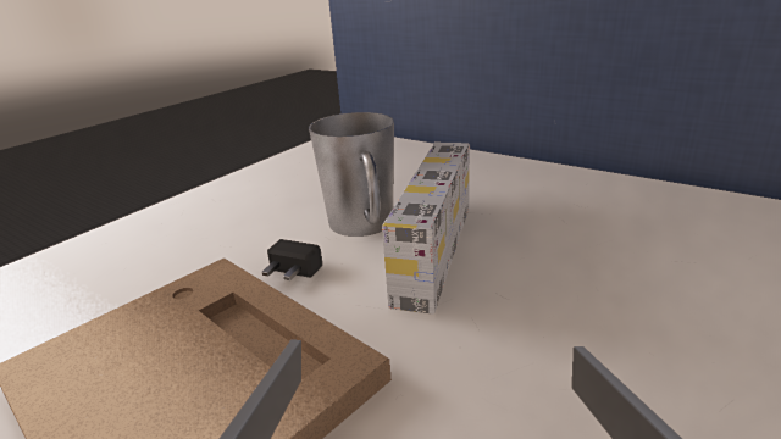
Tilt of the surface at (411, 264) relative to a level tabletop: 90°
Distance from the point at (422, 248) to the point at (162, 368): 0.19m
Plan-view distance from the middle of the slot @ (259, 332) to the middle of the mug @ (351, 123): 0.21m
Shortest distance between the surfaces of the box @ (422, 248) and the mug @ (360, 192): 0.03m
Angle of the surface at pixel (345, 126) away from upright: 4°
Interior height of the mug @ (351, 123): 0.10m
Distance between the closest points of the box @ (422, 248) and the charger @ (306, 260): 0.08m
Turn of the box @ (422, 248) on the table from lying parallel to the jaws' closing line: 76°
